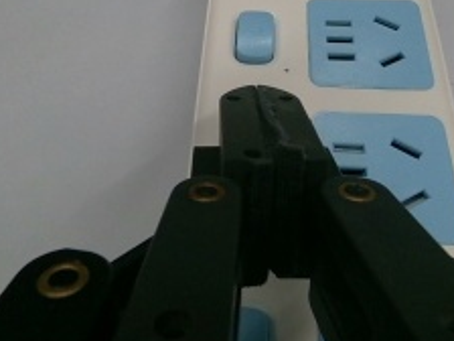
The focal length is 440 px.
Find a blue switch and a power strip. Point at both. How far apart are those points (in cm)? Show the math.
Blue switch: pixel (256, 25), depth ≈ 13.2 cm
Power strip: pixel (321, 31), depth ≈ 13.2 cm
Difference across the image ≈ 2.0 cm
Depth difference = 13.2 - 13.2 = 0.0 cm
Total distance = √(difference across the image² + depth difference²) = √(2.0² + 0.0²) = 2.0 cm
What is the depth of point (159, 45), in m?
0.171
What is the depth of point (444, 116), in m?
0.116
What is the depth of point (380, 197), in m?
0.072
